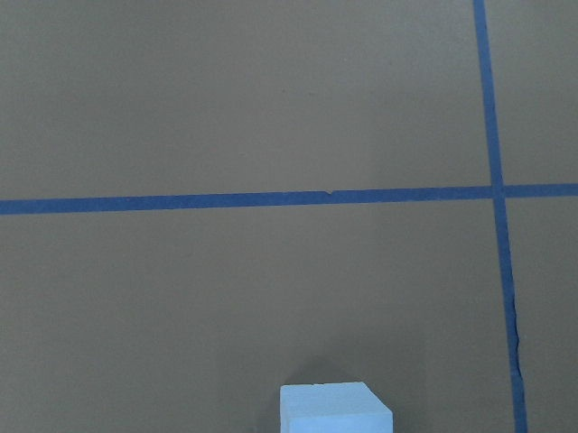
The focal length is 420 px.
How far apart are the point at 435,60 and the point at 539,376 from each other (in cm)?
23.7

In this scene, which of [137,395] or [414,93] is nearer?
[137,395]

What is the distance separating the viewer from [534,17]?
0.32 m

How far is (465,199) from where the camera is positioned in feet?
0.98

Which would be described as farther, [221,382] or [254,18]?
[254,18]

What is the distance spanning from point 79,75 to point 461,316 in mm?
310

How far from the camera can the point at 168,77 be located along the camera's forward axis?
0.950 ft

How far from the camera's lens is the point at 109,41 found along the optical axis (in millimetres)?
289

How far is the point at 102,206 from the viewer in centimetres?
27.7

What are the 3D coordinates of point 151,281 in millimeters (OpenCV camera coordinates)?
(-90, 42, 275)

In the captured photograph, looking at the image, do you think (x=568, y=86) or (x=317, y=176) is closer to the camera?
(x=317, y=176)

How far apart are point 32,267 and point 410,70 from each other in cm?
29.2

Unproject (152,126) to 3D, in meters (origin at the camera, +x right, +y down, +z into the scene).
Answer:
(-0.093, -0.062, 0.285)

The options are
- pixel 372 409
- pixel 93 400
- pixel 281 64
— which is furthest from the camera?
pixel 281 64

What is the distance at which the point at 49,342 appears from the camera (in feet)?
0.87

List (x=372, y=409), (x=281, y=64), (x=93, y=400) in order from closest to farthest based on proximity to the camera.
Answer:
(x=372, y=409) → (x=93, y=400) → (x=281, y=64)

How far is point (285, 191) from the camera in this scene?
11.37 inches

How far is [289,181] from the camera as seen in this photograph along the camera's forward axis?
11.40 inches

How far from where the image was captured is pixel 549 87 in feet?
1.03

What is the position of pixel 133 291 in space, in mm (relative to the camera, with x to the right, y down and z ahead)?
(-101, 48, 273)

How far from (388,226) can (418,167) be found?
4.8 centimetres

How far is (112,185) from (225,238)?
8.3 centimetres

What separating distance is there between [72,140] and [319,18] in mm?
192
